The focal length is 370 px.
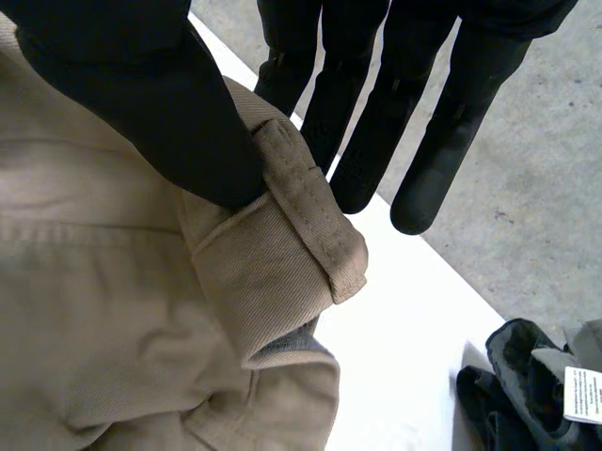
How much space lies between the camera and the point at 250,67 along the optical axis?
634 millimetres

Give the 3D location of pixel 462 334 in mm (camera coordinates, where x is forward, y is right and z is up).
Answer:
(421, 188, -129)

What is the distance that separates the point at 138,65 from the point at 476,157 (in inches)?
21.70

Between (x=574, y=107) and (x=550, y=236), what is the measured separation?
174 millimetres

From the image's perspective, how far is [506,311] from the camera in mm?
570

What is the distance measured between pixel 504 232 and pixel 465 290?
4.07 inches

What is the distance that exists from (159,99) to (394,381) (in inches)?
10.84

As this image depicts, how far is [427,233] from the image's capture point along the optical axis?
58.8 cm

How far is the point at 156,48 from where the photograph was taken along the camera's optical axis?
0.063 m

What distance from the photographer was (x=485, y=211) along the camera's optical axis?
0.544 metres

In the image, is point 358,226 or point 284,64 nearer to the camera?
point 284,64

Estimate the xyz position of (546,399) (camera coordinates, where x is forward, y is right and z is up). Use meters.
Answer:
(0.250, 0.170, -0.121)

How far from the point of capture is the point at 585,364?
268 mm

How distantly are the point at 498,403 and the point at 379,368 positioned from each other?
87 millimetres

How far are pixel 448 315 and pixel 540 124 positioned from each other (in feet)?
0.939

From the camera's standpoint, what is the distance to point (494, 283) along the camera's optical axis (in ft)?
1.856

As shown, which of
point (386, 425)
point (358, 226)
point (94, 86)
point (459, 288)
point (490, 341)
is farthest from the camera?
point (459, 288)

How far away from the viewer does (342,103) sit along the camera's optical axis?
13.8cm

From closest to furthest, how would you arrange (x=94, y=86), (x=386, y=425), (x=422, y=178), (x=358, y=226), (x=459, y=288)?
(x=94, y=86), (x=422, y=178), (x=386, y=425), (x=358, y=226), (x=459, y=288)

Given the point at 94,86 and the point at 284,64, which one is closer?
the point at 94,86

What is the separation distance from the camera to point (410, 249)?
1.692 feet

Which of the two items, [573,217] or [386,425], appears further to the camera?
[573,217]

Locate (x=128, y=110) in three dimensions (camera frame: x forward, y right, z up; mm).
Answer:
(66, -30, 20)
